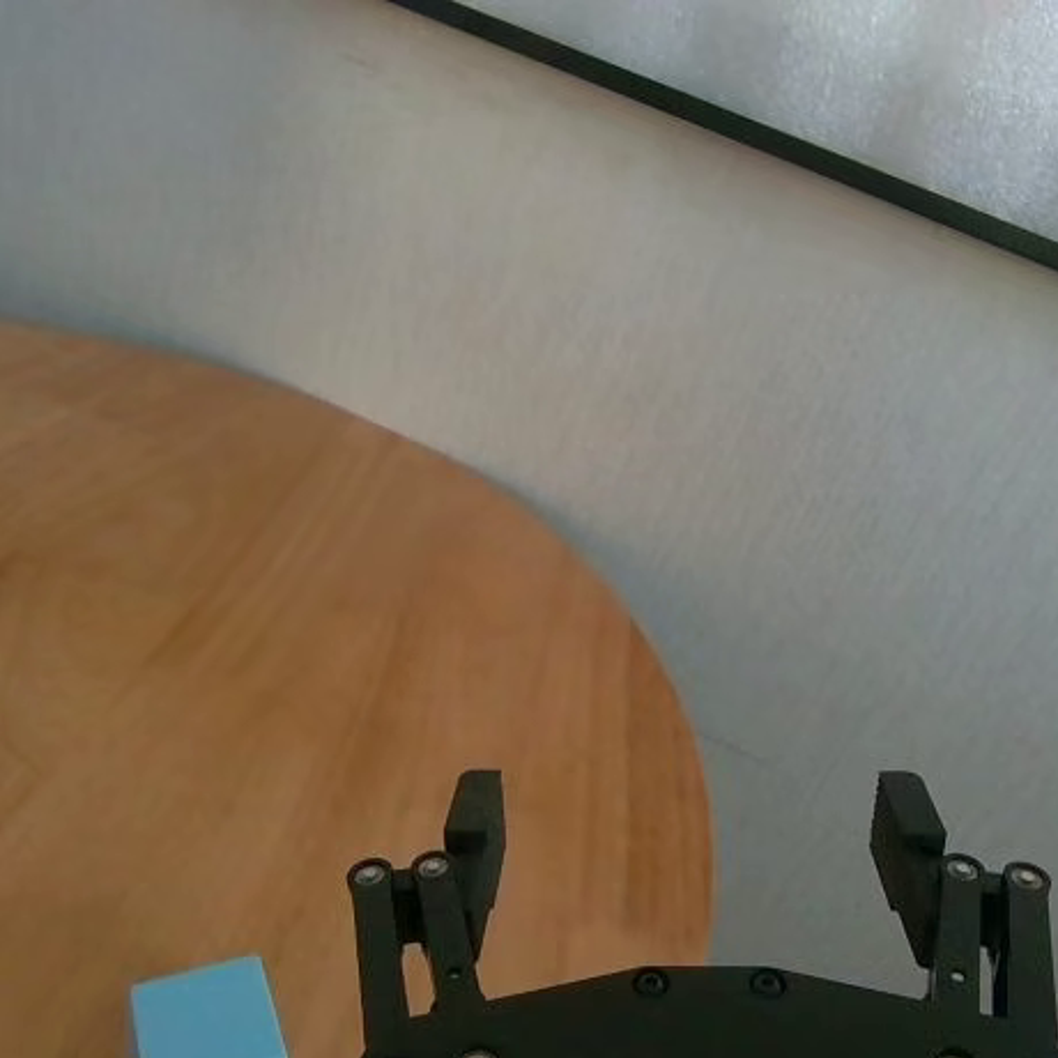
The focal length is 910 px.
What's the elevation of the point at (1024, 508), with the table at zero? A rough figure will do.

11 cm

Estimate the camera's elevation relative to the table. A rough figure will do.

25 cm

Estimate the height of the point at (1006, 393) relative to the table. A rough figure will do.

17 cm

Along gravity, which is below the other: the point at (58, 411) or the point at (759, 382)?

The point at (58, 411)

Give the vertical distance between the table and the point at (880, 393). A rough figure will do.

14 cm

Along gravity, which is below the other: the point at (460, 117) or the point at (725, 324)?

The point at (725, 324)

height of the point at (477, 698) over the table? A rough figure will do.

0 cm

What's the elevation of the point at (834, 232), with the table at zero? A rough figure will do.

21 cm

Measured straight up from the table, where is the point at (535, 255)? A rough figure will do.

14 cm

